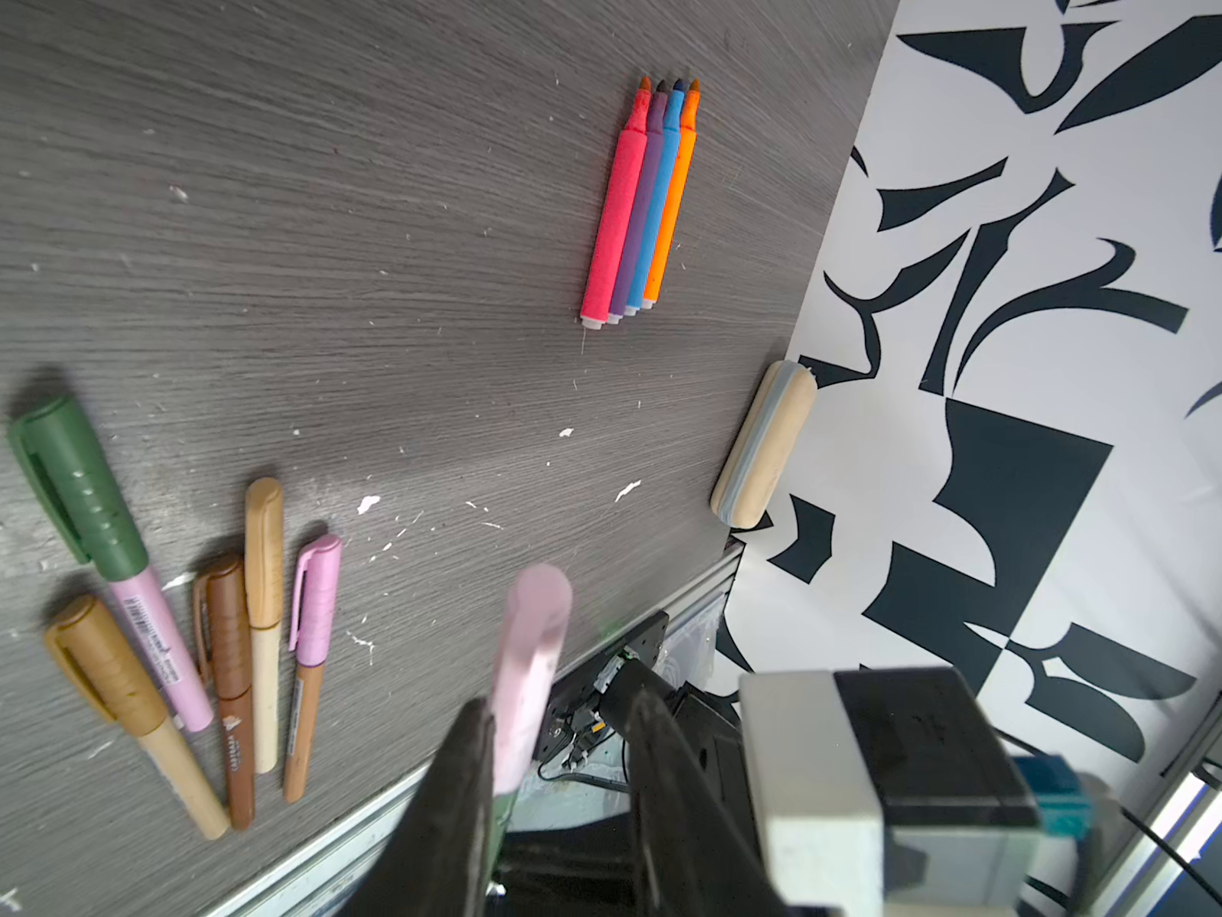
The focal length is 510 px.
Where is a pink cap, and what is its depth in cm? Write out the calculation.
Pixel: (313, 606)
Edges: (306, 665), (321, 536)
Size in pixels = √((321 − 306)² + (665 − 536)²) = 130 px
Actual size ≈ 5.9 cm
Distance = focal length × actual size / size in pixels = 510 × 5.9 / 130 = 23.1 cm
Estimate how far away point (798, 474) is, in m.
0.67
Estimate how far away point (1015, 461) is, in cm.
52.5
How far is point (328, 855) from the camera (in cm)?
30.0
